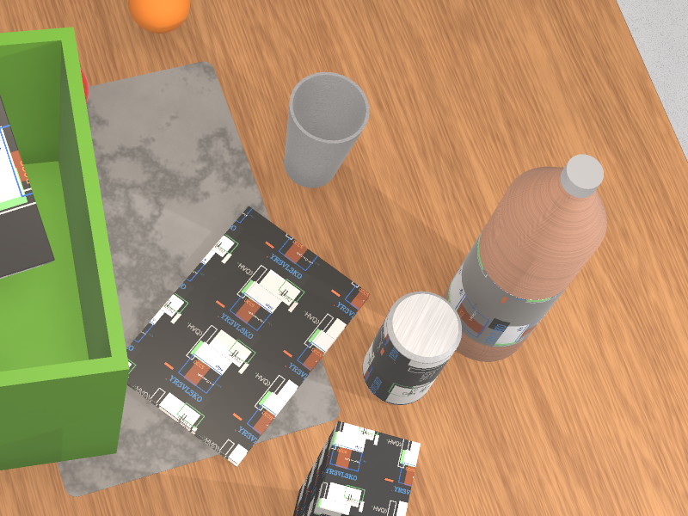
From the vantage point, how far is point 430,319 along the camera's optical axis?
4.446 ft

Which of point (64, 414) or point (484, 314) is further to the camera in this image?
point (484, 314)

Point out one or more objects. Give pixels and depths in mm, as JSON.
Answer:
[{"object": "can", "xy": [411, 347], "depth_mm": 1341}, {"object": "cup", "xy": [323, 118], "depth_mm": 1504}]

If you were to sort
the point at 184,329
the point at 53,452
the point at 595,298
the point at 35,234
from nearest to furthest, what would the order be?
the point at 35,234 < the point at 53,452 < the point at 184,329 < the point at 595,298

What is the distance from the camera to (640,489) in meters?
1.46

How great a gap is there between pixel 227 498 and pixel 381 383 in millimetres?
170

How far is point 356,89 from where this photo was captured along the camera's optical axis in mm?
1445

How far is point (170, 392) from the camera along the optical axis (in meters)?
1.41

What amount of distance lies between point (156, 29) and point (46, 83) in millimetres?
212

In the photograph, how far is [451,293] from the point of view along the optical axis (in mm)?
1442

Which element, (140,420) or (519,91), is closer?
(140,420)

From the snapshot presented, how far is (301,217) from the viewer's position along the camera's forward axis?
1.51 metres

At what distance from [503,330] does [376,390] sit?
12.8 cm

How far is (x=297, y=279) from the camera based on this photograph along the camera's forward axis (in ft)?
4.83

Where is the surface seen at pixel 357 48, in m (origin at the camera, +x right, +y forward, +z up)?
(0.013, 1.596, 0.211)

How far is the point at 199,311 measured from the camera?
1.44 m

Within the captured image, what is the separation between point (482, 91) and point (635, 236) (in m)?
0.21

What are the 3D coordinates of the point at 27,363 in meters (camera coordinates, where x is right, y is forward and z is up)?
(-0.281, 1.400, -0.093)
